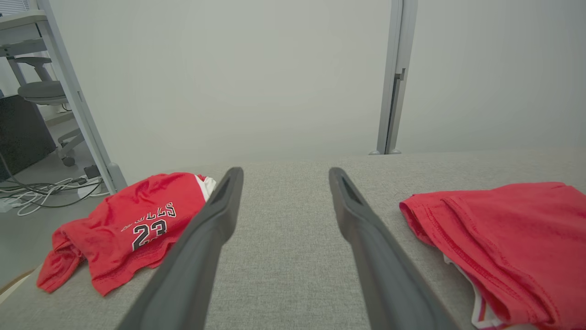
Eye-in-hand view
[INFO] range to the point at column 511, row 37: 0.597 metres.
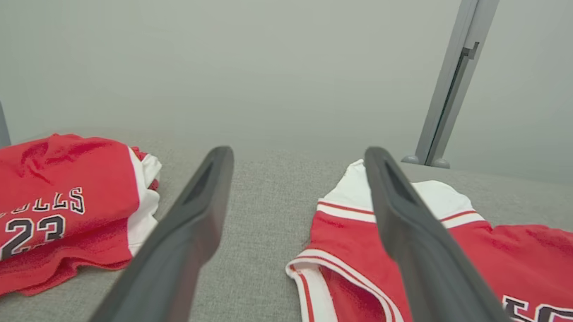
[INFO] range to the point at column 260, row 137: 0.774 metres.
